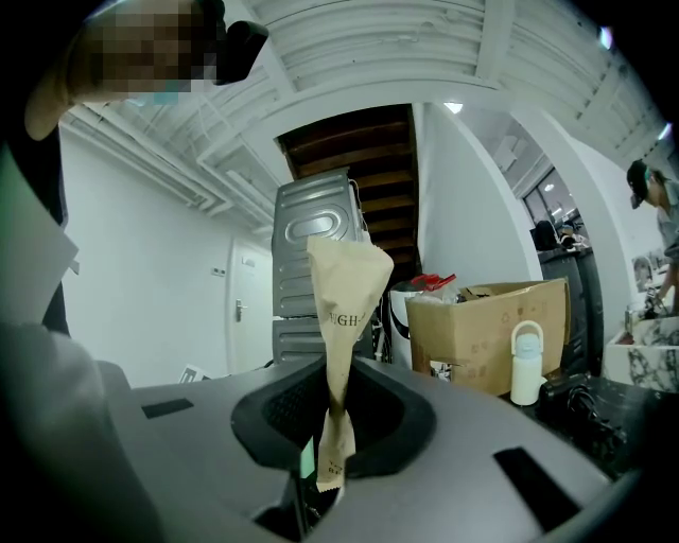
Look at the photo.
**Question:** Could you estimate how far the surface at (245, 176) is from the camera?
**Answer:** 1.47 meters

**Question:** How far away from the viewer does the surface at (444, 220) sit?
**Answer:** 1.34 meters

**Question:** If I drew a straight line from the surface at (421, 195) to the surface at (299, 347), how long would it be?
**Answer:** 1.99 meters

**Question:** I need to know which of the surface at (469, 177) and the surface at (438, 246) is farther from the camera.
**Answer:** the surface at (438, 246)

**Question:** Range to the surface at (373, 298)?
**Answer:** 0.09 meters

